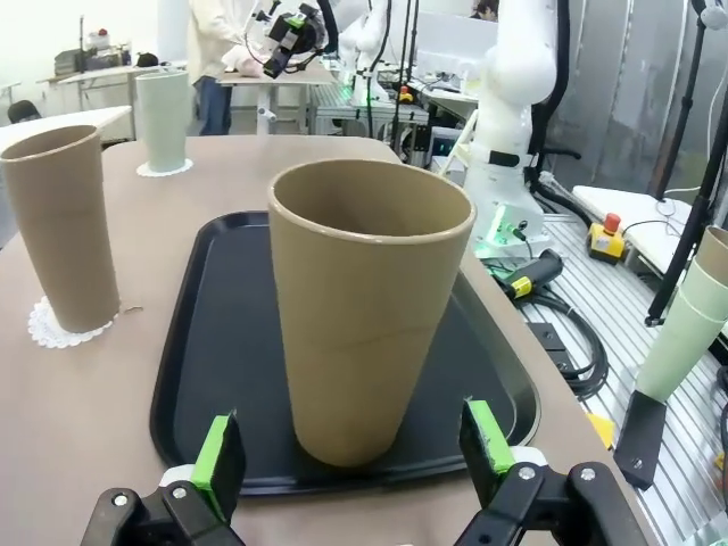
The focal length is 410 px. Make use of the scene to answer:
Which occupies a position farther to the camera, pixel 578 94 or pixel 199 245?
pixel 578 94

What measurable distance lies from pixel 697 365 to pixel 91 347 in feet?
2.761

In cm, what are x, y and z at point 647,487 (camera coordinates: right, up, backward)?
(33.0, -23.3, -34.3)

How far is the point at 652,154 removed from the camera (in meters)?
2.254

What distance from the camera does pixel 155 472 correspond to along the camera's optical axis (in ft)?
0.680

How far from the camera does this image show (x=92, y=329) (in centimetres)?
29.7

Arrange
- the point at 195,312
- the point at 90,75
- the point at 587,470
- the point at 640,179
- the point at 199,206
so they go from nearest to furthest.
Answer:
the point at 587,470 → the point at 195,312 → the point at 199,206 → the point at 640,179 → the point at 90,75

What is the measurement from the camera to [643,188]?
237.3 centimetres

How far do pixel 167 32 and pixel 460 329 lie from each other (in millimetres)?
3894

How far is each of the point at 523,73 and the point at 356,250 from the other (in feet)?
1.932

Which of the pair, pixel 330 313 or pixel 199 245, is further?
pixel 199 245

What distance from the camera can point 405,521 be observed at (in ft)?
0.663

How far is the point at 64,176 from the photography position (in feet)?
0.723

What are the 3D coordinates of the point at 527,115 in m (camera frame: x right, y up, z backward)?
(0.302, 0.294, -0.649)

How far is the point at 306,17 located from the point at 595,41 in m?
2.996

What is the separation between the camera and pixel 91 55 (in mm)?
2838

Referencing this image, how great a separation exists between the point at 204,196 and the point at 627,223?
894 millimetres

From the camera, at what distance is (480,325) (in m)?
0.345

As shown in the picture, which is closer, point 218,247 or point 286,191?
point 286,191

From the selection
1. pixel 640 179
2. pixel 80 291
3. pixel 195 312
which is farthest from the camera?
pixel 640 179

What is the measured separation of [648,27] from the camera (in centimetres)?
196.8

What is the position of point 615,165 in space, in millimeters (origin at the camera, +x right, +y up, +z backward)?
(1917, 859, -2556)

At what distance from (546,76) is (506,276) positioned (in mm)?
329
